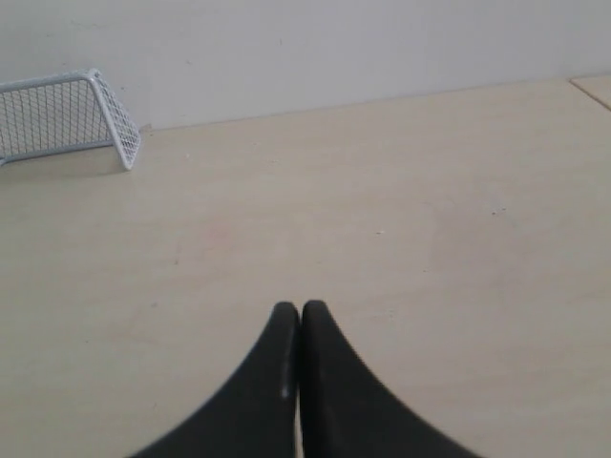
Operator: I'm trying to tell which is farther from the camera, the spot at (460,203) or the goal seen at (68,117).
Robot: Looks like the goal seen at (68,117).
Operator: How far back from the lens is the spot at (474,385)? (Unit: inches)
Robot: It's roughly 11.6 inches from the lens.
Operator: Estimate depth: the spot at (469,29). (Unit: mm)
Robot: Its depth is about 600 millimetres.
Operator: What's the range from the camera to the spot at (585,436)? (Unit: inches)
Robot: 10.3 inches, roughly.
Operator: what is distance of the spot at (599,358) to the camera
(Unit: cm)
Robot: Around 29.8 centimetres.
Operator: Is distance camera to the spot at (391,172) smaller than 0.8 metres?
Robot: Yes.
